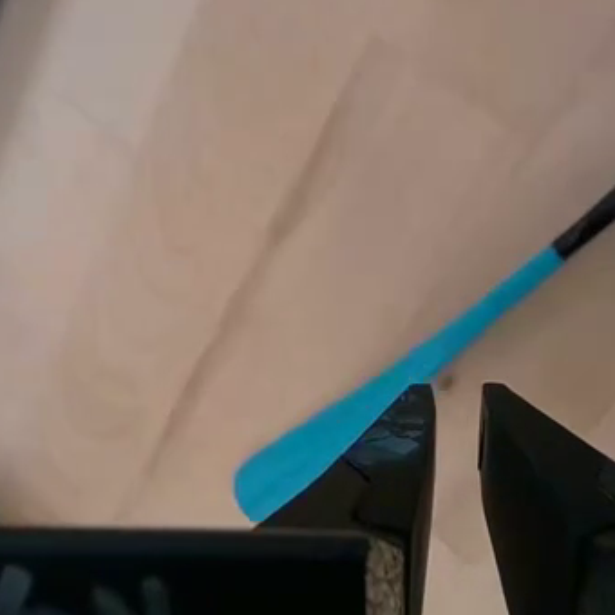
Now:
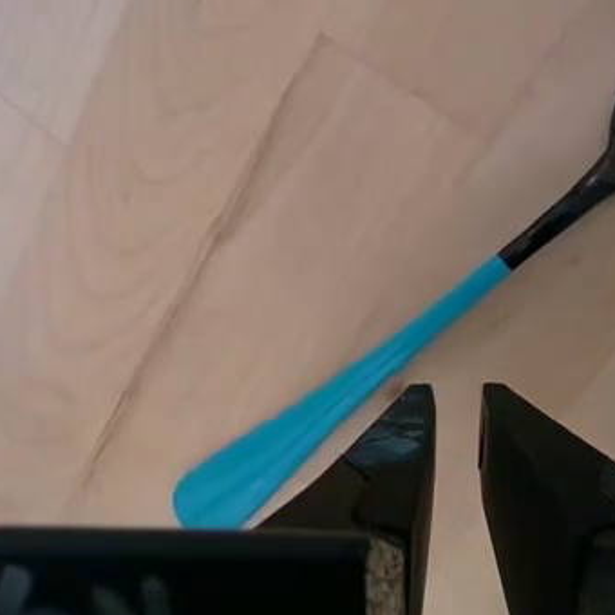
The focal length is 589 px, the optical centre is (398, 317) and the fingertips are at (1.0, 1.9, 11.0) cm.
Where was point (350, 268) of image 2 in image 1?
[404, 262]
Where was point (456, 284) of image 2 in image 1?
[509, 275]
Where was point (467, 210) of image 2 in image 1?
[519, 204]
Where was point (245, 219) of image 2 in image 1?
[302, 217]
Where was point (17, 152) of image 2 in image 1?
[90, 159]
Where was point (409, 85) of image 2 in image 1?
[460, 86]
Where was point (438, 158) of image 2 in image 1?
[489, 155]
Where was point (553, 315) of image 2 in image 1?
[605, 305]
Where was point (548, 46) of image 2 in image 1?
[598, 43]
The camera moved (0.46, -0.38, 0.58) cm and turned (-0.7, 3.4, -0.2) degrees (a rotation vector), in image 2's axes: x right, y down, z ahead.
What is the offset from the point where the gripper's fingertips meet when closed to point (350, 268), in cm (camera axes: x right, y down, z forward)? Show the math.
In image 1: (404, 262)
Lens distortion: small
Without the rotation = (404, 262) rotated by (0.7, -3.4, 0.2) degrees = (369, 255)
Shift in x = 369 - 350 = 19 px
Pixels from centre = 369 - 398 = -29 px
Depth = (focal length × move right - pixels from centre × move ahead) / shift = (589 × 0.46 - (-29) × 0.58) / 19 = (270.94 - (-16.82)) / 19 = 287.76 / 19 = 15.1 cm
Right of the camera = (x - centre x) × depth / focal length = (350 - 398) × 15.1 / 589 = -1.2 cm
Down from the camera = (y - centre y) × depth / focal length = (268 - 317) × 15.1 / 589 = -1.3 cm
Offset = (right, down, depth) - fingertips = (-1.2, -1.3, 15.1) - (1.0, 1.9, 11.0) = (-2.2, -3.2, 4.1) cm
Between the fingers? no
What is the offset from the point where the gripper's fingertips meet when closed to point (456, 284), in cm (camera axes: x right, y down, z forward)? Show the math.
In image 1: (509, 275)
Lens distortion: small
Without the rotation = (509, 275) rotated by (0.7, -3.4, 0.2) degrees = (473, 269)
Shift in x = 473 - 456 = 17 px
Pixels from centre = 473 - 398 = 75 px
Depth = (focal length × move right - pixels from centre × move ahead) / shift = (589 × 0.46 - 75 × 0.58) / 17 = (270.94 - 43.5) / 17 = 227.44 / 17 = 13.4 cm
Right of the camera = (x - centre x) × depth / focal length = (456 - 398) × 13.4 / 589 = 1.3 cm
Down from the camera = (y - centre y) × depth / focal length = (284 - 317) × 13.4 / 589 = -0.8 cm
Offset = (right, down, depth) - fingertips = (1.3, -0.8, 13.4) - (1.0, 1.9, 11.0) = (0.3, -2.7, 2.4) cm
Between the fingers? no
